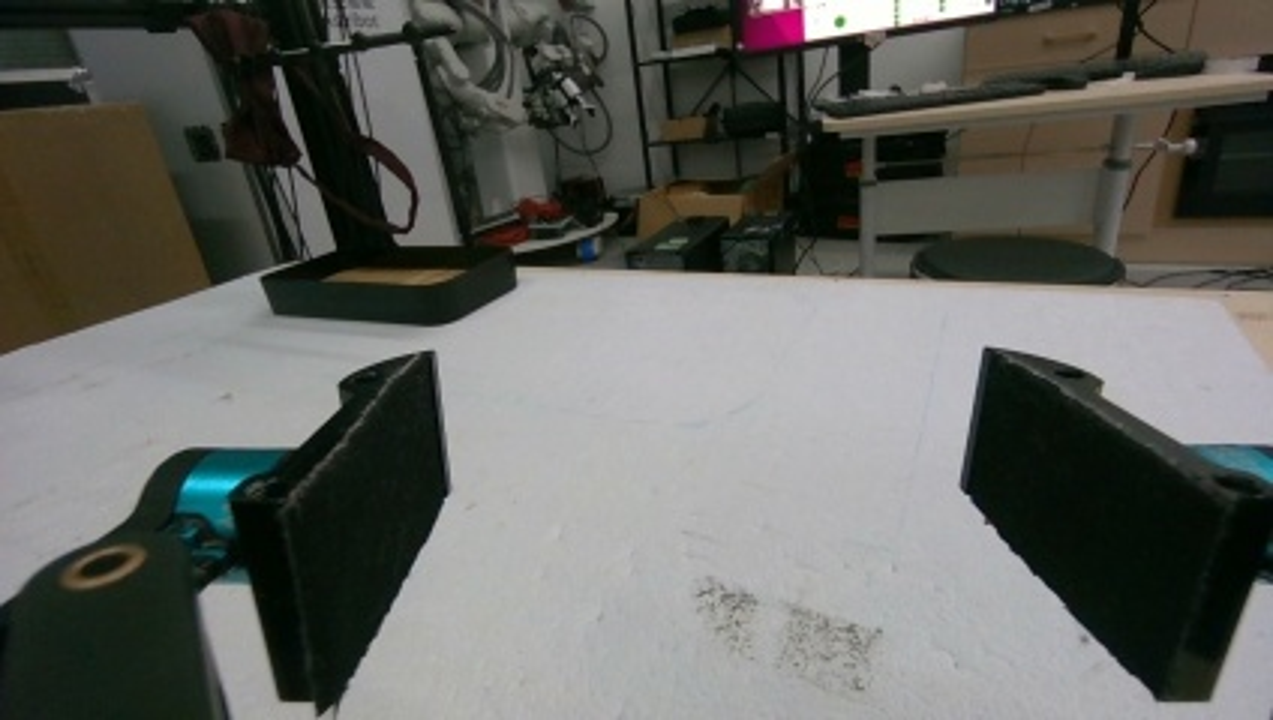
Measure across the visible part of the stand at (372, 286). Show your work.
Physical size ≈ 20.4 cm
Endpoints: (262, 286), (514, 286)
Size in pixels = 514 - 262 = 252 px
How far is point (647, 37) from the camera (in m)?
3.126
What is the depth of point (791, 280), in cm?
44.4
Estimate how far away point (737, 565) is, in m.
0.199
